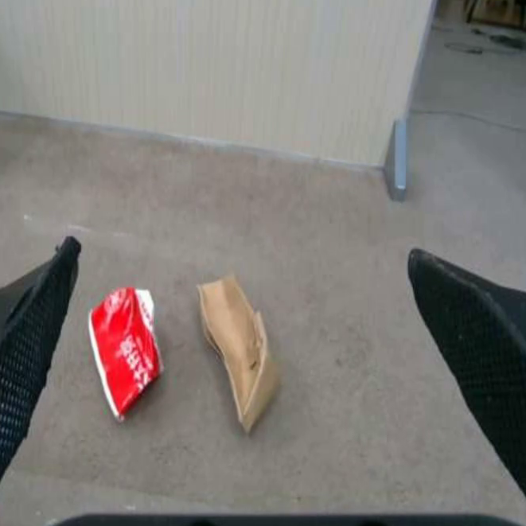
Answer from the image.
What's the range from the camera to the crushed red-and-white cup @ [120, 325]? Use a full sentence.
Along the camera's viewing axis, the crushed red-and-white cup @ [120, 325] is 554 millimetres out.
